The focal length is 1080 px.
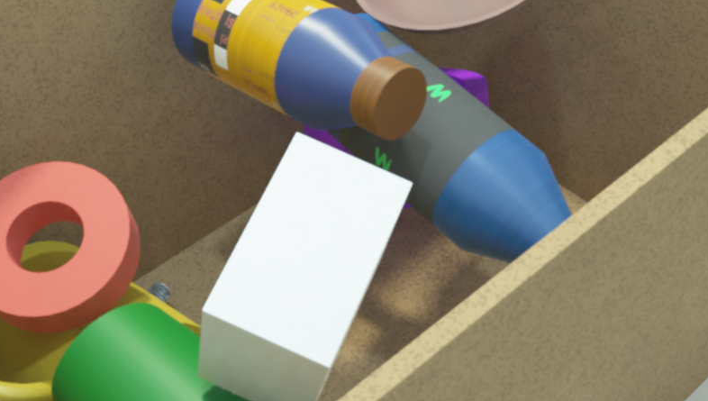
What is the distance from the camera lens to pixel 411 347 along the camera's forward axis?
11.40 inches

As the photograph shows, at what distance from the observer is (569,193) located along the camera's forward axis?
0.642 metres

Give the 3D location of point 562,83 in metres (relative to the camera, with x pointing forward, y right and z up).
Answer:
(0.602, 0.116, 0.065)

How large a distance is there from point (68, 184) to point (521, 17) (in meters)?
0.278

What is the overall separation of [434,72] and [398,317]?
156 mm

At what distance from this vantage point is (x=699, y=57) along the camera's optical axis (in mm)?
523

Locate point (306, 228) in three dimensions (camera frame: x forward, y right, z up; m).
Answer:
(0.326, -0.014, -0.008)

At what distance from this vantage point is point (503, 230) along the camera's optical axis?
44.2cm

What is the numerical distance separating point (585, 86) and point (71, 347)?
0.325 m

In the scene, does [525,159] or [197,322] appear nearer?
[525,159]

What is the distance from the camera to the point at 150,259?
59.3cm

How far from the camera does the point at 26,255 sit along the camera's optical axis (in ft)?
1.640

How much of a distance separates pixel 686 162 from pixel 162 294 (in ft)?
1.001

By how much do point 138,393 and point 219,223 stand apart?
256 millimetres

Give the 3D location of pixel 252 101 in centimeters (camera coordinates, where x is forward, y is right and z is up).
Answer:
(58.4, -5.5, 5.4)

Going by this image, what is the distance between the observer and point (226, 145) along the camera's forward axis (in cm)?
58.8

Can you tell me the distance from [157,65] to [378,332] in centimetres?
17.9

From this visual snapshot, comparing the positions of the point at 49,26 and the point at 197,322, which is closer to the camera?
the point at 49,26

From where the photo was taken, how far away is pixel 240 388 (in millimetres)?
355

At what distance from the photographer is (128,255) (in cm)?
43.6
